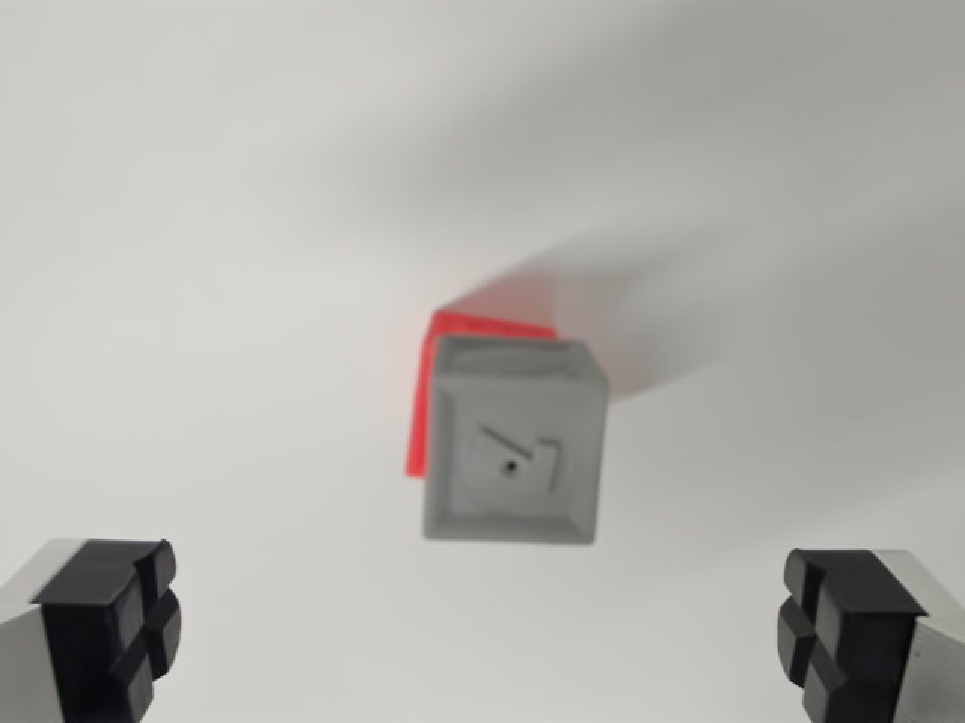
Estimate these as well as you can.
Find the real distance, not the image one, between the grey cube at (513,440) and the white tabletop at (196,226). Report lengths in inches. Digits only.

6.9

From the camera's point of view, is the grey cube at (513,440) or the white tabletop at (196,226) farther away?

white tabletop

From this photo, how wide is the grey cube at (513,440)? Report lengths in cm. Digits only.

5.1

